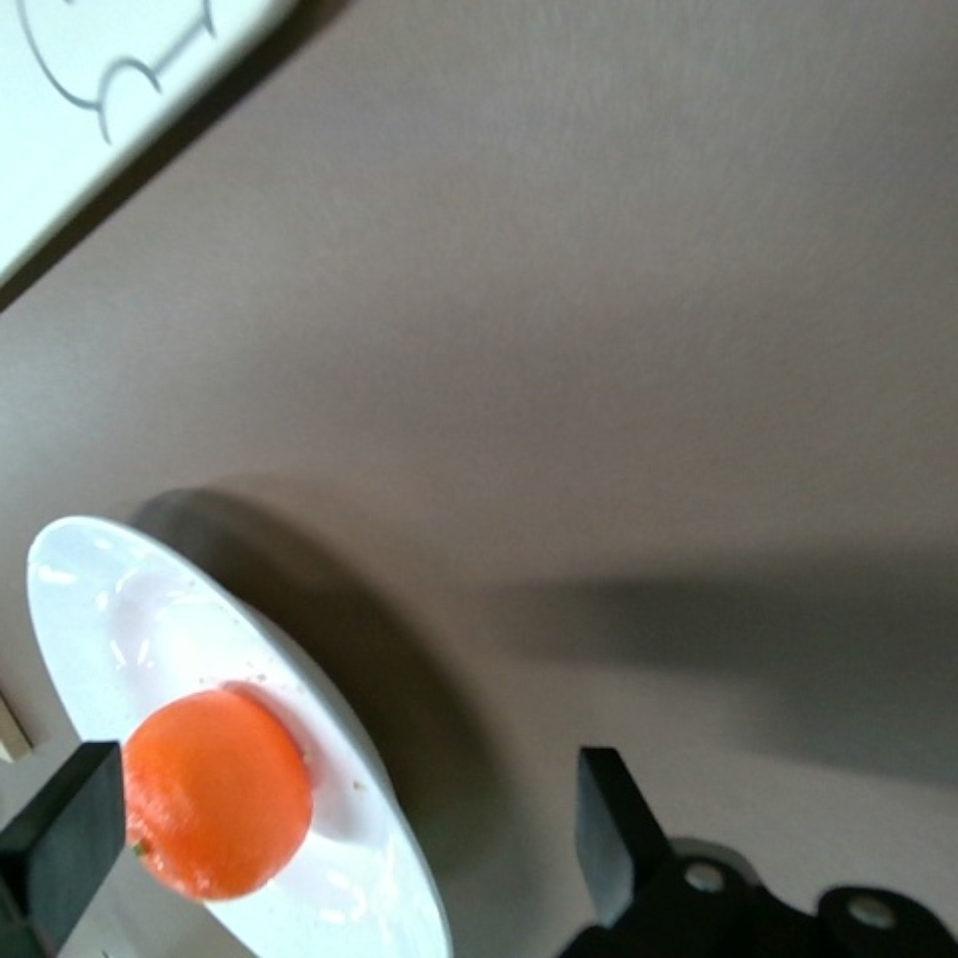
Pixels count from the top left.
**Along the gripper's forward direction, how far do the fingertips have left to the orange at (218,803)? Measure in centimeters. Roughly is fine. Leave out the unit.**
9

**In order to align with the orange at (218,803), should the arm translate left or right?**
left

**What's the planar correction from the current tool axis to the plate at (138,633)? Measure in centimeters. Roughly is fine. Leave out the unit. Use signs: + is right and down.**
[-10, 2]

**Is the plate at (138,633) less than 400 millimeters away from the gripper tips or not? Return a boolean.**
true

